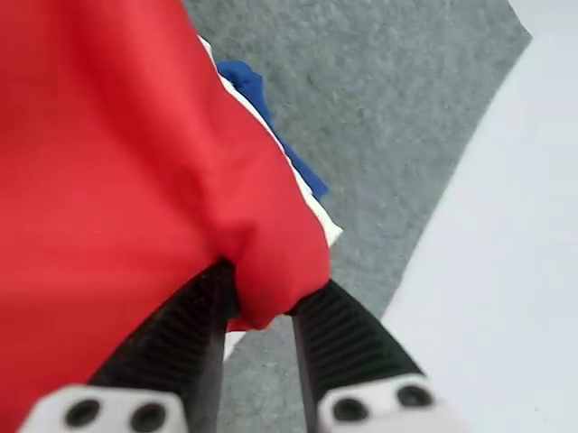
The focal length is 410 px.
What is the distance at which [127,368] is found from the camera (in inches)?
3.23

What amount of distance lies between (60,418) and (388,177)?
1.207ft

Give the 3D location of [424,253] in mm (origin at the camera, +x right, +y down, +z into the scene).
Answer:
(153, 46, 445)

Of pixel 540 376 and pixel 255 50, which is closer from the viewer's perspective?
pixel 255 50

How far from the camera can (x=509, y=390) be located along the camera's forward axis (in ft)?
1.11

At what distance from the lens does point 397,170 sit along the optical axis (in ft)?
1.34

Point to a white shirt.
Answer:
[314,206]

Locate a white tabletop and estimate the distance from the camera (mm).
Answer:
(505,271), 387 mm

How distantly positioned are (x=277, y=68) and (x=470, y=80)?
24.6cm

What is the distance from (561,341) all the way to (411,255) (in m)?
0.16

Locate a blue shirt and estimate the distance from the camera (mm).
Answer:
(245, 85), 265 mm

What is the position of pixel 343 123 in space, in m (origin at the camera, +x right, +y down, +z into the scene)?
(0.051, -0.075, 0.349)

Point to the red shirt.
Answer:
(108, 162)

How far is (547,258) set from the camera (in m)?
0.37

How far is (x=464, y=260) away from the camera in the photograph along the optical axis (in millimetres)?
418

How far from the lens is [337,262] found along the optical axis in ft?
1.28

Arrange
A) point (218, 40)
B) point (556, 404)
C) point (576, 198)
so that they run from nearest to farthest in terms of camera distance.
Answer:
point (218, 40), point (556, 404), point (576, 198)

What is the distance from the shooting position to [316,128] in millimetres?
334

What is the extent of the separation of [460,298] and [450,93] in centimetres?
20.7

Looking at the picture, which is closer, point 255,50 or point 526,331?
point 255,50

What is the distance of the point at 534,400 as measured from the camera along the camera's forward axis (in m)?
0.33
